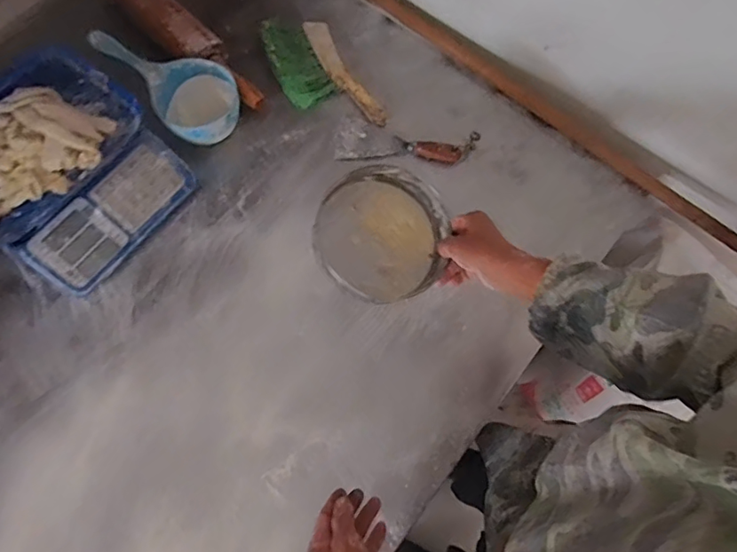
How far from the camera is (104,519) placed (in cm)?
67.6

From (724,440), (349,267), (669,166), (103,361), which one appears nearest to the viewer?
(724,440)

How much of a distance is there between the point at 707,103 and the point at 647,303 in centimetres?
43.4

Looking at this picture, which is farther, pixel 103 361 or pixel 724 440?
pixel 103 361

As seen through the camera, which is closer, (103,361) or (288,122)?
(103,361)

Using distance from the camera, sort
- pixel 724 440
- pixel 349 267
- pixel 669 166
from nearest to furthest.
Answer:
1. pixel 724 440
2. pixel 349 267
3. pixel 669 166

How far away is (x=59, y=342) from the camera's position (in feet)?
2.471

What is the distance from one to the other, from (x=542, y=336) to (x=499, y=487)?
180 millimetres

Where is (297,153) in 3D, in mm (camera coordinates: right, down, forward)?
(-116, -201, 862)

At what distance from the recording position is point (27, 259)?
0.733 metres

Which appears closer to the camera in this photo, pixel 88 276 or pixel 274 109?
pixel 88 276

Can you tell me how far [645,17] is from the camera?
679 millimetres

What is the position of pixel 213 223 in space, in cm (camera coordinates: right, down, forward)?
(-24.3, -8.3, 82.1)

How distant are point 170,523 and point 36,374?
0.284 m

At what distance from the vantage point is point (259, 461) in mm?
706

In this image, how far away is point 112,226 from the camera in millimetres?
768

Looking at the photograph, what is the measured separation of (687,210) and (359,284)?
0.538 meters

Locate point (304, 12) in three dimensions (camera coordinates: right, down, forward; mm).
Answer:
(-118, -483, 959)

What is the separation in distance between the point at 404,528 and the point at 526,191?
543 mm

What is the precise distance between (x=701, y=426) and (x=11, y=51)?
1.111 m

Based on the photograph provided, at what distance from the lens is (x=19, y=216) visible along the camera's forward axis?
712 mm

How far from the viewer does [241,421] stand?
72.2 cm

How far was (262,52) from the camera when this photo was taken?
3.059ft
